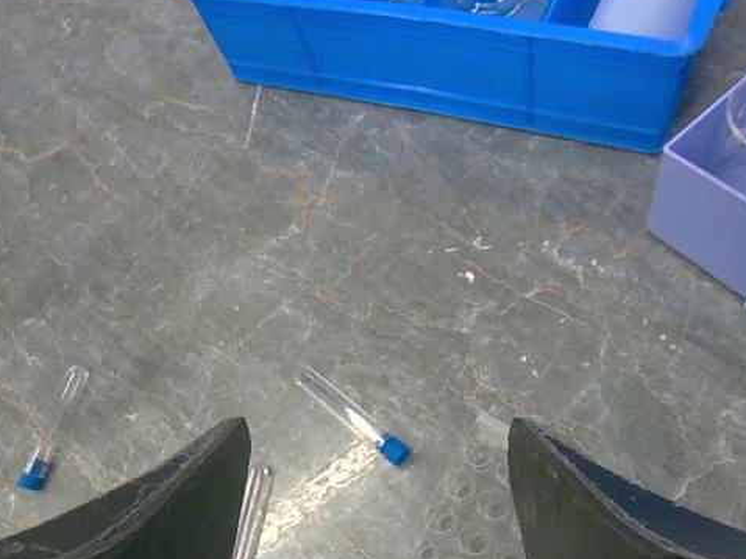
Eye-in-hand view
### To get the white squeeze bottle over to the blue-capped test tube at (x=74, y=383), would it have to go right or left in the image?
left

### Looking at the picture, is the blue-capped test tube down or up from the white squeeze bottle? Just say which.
down

